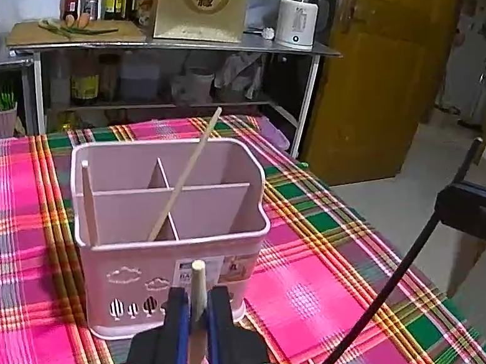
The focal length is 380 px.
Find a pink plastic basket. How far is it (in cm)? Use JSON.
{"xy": [219, 224], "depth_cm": 33.1}
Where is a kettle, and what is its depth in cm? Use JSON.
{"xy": [299, 20], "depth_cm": 121.8}
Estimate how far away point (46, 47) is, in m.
0.995
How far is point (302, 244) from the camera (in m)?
0.445
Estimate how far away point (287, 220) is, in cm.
47.9
